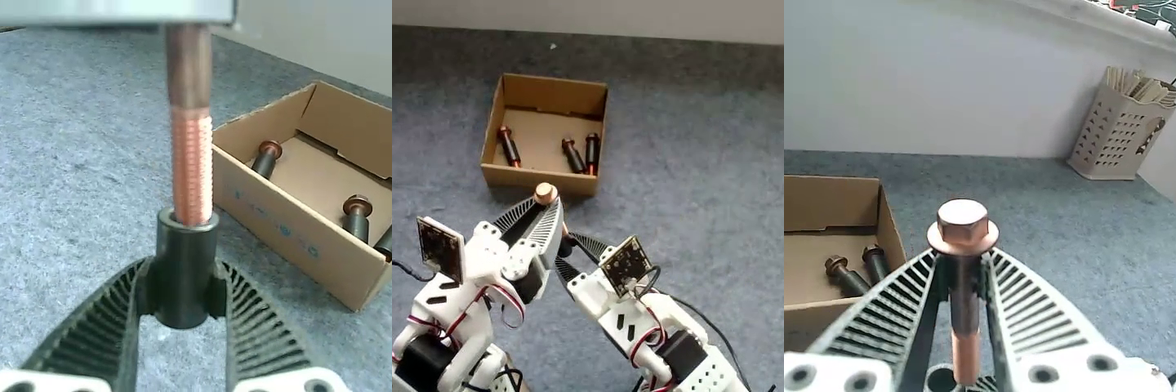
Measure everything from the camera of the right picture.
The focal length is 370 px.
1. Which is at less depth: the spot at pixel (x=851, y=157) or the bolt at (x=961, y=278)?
The bolt at (x=961, y=278)
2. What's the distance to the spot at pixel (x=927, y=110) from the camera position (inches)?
About 20.7 in
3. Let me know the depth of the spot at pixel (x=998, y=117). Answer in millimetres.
About 590 mm
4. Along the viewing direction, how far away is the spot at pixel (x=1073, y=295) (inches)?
About 15.7 in
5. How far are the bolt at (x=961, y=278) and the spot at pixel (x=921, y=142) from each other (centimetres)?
About 45.9 cm
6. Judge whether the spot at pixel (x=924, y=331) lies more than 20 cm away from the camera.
No
